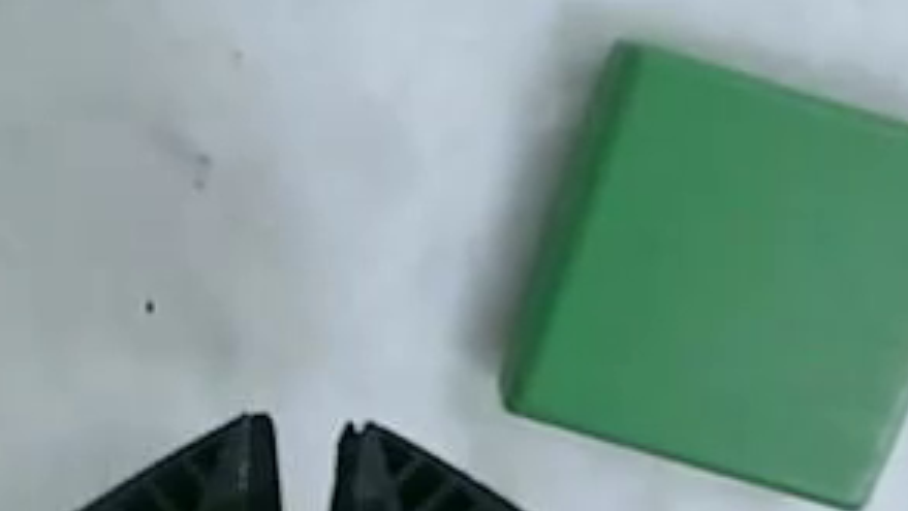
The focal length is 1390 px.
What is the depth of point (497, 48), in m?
0.13
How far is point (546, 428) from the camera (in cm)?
13.9
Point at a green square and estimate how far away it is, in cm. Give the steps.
Position in the image: (754, 274)
Edge pixels: (693, 466), (808, 93)
Apparent size = √((808 - 693)² + (466 - 93)²) = 390 px
True size ≈ 3.6 cm
Depth = focal length · true size / apparent size = 1390 · 3.6 / 390 = 12.8 cm
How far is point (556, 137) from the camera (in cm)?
13.1
